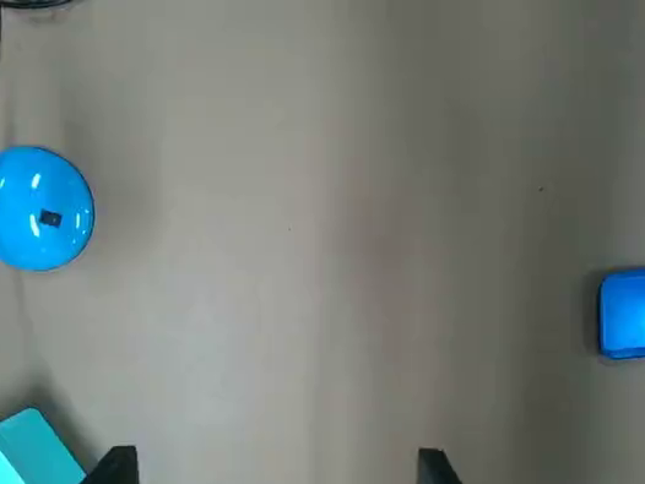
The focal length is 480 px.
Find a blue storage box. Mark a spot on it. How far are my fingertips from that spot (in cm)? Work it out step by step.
Where the fingertips would meet: pixel (281, 455), depth ≈ 15.6 cm
Blue storage box: pixel (635, 297), depth ≈ 55.9 cm
Ahead = object depth - fingertip depth = 55.9 - 15.6 = 40.3 cm
Right of the fingertips ≈ 39.9 cm
Down from the fingertips ≈ -5.5 cm
Distance = √(ahead² + right² + down²) = √(40.3² + 39.9² + (-5.5)²) = 57.0 cm
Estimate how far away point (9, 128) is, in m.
0.541
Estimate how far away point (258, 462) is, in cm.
60.9
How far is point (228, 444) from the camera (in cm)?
60.5
